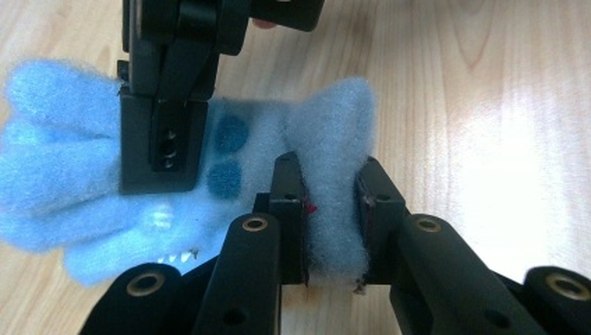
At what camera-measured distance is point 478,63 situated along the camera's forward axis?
5.37 inches

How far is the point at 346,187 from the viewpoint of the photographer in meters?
0.08

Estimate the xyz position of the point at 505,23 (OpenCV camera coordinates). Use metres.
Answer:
(0.098, -0.067, 0.140)

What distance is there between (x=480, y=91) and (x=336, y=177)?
0.300 feet

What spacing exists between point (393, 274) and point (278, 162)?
4.4 cm

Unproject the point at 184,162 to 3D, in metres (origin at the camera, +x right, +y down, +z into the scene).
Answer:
(-0.037, -0.002, 0.101)

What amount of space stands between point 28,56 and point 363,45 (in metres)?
0.25

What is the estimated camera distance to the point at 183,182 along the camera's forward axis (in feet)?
0.34

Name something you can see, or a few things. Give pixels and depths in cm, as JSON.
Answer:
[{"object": "sock", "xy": [56, 175], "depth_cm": 8.8}]

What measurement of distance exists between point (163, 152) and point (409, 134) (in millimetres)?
100

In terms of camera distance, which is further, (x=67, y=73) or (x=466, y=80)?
(x=466, y=80)

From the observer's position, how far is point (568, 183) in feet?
0.37

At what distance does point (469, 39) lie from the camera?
0.14 metres

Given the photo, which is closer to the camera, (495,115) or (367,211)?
(367,211)

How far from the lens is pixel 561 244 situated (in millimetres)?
106

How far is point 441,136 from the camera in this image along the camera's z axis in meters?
0.13

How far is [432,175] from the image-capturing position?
0.12 metres

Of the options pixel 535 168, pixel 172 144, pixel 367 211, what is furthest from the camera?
pixel 535 168
